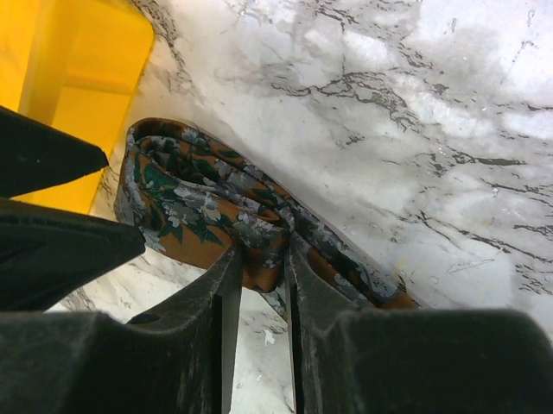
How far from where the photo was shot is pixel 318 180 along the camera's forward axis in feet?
0.497

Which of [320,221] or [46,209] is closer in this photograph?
[46,209]

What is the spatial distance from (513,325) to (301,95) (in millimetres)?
133

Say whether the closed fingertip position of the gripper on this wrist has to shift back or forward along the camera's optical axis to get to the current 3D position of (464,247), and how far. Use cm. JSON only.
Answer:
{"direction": "back", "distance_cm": 2.5}

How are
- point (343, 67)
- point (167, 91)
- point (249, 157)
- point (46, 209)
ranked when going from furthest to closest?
1. point (167, 91)
2. point (249, 157)
3. point (343, 67)
4. point (46, 209)

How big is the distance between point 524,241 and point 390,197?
0.047 m

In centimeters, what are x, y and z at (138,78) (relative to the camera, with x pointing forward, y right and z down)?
(20.4, -8.5, -8.0)

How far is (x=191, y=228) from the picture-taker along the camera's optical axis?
0.144 meters

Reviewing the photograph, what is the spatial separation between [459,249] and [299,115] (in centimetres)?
8.6

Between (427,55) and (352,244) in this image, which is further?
(352,244)

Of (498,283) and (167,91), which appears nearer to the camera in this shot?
(498,283)

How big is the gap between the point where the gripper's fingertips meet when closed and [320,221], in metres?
0.028

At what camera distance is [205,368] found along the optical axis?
7.6 centimetres

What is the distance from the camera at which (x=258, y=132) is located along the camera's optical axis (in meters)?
0.165

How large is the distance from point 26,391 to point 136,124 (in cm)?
14.6

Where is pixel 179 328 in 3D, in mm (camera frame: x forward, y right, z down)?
(61, -18, 22)

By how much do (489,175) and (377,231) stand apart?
0.149 feet

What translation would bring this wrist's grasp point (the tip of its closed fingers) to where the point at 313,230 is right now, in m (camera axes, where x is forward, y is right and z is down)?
(0.001, 0.021, -0.010)

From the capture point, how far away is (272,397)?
7.27 inches

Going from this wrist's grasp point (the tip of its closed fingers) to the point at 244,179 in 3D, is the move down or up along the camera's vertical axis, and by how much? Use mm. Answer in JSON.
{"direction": "up", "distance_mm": 33}

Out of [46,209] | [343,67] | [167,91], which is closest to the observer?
[46,209]

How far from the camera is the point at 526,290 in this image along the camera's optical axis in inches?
4.53

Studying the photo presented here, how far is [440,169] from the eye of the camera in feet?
0.408

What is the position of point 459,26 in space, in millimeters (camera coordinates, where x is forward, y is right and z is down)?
(115, 62, -63)

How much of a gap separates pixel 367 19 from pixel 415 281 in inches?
4.13

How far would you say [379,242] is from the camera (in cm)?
14.0

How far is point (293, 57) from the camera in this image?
0.490ft
